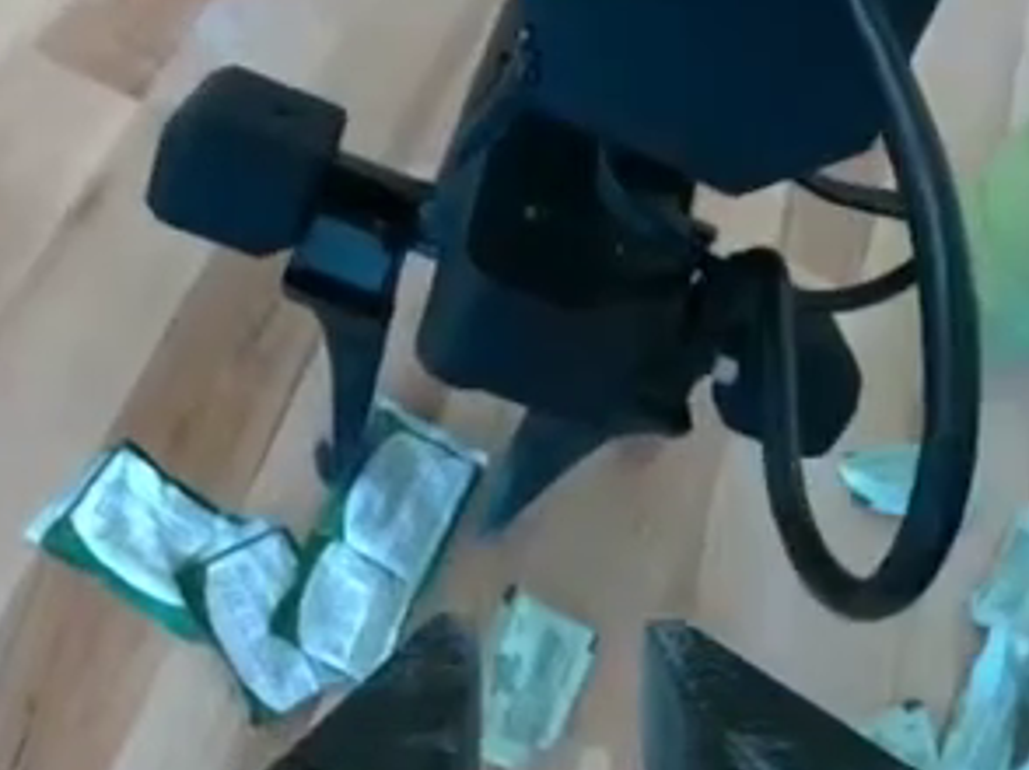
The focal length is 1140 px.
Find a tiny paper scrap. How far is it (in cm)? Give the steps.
Pixel: (544, 642)
Edges: (503, 768), (556, 609)
Span in pixels = √((556 - 503)² + (768 - 609)²) = 168 px
Physical span ≈ 5.1 cm
Depth = focal length · physical span / span in pixels = 1140 · 5.1 / 168 = 34.6 cm
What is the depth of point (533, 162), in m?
0.228
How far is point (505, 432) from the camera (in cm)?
36.8
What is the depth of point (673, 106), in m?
0.186
